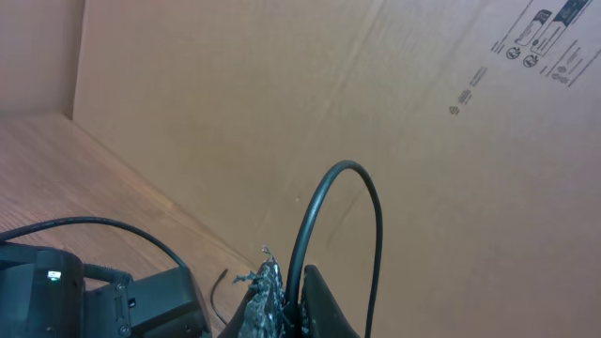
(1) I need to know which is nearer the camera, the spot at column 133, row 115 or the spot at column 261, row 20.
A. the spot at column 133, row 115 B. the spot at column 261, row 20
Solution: B. the spot at column 261, row 20
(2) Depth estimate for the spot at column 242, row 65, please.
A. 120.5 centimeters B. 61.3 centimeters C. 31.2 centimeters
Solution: B. 61.3 centimeters
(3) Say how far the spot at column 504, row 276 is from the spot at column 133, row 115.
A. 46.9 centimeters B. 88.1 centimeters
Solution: B. 88.1 centimeters
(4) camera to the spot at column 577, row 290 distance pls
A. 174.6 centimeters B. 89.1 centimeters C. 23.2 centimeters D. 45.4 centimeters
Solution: D. 45.4 centimeters
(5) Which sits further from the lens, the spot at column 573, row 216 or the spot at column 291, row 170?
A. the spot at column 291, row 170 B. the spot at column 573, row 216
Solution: A. the spot at column 291, row 170
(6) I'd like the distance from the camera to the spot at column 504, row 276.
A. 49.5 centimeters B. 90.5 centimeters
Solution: A. 49.5 centimeters
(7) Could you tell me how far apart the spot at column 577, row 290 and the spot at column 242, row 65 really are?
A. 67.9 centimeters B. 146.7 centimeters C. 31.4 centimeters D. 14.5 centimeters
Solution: A. 67.9 centimeters
